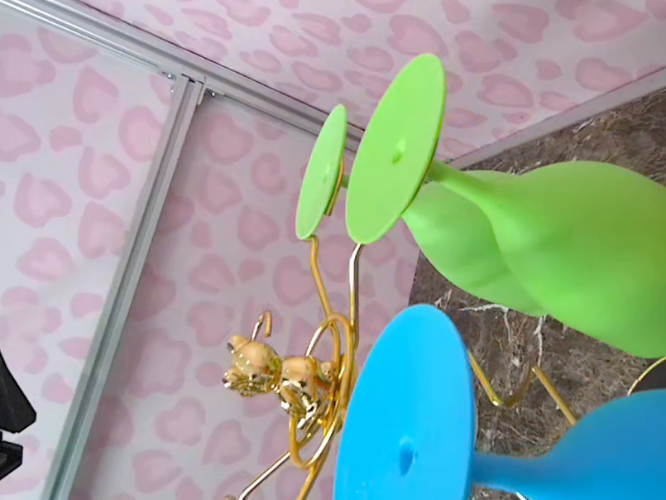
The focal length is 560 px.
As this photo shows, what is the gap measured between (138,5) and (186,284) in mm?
347

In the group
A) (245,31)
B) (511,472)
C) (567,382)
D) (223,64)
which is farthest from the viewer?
(223,64)

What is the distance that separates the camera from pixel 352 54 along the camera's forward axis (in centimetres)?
68.9

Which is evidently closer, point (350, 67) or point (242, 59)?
point (350, 67)

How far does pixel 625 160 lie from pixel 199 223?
58.3 cm

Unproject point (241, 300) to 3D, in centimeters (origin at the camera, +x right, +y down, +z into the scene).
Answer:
(-12.6, 7.0, 85.7)

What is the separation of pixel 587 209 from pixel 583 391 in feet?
1.026

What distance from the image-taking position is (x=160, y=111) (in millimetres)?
836

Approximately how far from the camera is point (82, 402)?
0.763 metres

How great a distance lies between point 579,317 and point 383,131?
0.120 m

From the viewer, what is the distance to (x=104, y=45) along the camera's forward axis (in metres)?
0.811

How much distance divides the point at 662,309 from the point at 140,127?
0.745 metres

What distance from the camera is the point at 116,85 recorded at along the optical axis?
2.690 ft

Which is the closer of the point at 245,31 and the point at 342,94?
the point at 245,31

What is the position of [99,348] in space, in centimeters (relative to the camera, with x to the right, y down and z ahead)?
(-28.6, 11.7, 76.9)

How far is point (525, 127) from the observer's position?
714 mm

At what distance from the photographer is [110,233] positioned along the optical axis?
80.9 cm

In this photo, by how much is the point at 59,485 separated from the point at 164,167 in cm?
39.1

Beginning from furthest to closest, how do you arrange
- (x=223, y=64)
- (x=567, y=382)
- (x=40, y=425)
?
(x=223, y=64)
(x=40, y=425)
(x=567, y=382)

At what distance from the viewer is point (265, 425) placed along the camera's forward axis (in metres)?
0.856

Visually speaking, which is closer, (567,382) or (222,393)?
(567,382)

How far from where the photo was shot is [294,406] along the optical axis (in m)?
0.253

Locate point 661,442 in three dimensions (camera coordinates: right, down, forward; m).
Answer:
(0.106, 0.058, 0.165)
